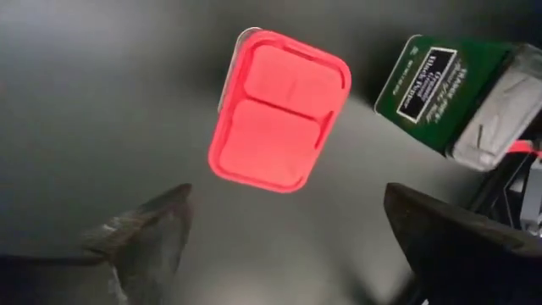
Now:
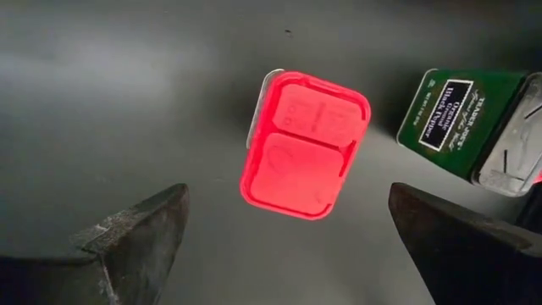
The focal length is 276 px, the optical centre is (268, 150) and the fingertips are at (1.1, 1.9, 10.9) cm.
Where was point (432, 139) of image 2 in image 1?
[410, 110]
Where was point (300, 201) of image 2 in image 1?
[272, 173]
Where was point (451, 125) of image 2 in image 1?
[430, 97]
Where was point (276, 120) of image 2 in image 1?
[248, 87]
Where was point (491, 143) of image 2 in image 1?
[468, 117]
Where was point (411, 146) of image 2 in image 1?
[388, 116]
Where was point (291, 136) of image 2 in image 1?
[264, 104]
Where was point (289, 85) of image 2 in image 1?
[263, 47]
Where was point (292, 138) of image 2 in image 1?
[265, 107]
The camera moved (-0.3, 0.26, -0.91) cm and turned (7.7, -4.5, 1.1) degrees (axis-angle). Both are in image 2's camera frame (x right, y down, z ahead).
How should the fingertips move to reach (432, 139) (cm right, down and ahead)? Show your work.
In image 1: (410, 110)
Lens distortion: small
With the camera's turn undone = (410, 110) rotated by (-7.7, 4.5, -1.1) degrees = (436, 143)
Parallax in x = 436 - 432 = 4 px, too small to triangulate
Estimated depth ~ 16.8 cm
Right of the camera = (x - centre x) * depth / focal length = (432 - 268) * 16.8 / 276 = 10.0 cm
Down from the camera = (y - centre y) * depth / focal length = (139 - 150) * 16.8 / 276 = -0.7 cm
Offset = (right, down, depth) - fingertips = (10.0, -0.7, 16.8) - (1.1, 1.9, 10.9) = (8.9, -2.6, 5.9) cm
Between the fingers? no
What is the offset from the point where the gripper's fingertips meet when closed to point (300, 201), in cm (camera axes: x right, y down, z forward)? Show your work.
In image 1: (272, 173)
Lens distortion: small
With the camera's turn undone = (272, 173) rotated by (-7.7, 4.5, -1.1) degrees = (295, 211)
Parallax in y = 211 - 201 = 10 px
Pixels from centre = 211 - 150 = 61 px
Depth = (focal length * move down - pixels from centre * move ahead) / parallax = (276 * 0.26 - 61 * (-0.91)) / 10 = (71.76 - (-55.51)) / 10 = 127.27 / 10 = 12.7 cm
Right of the camera = (x - centre x) * depth / focal length = (300 - 268) * 12.7 / 276 = 1.5 cm
Down from the camera = (y - centre y) * depth / focal length = (201 - 150) * 12.7 / 276 = 2.3 cm
Offset = (right, down, depth) - fingertips = (1.5, 2.3, 12.7) - (1.1, 1.9, 10.9) = (0.4, 0.4, 1.8) cm
Between the fingers? maybe
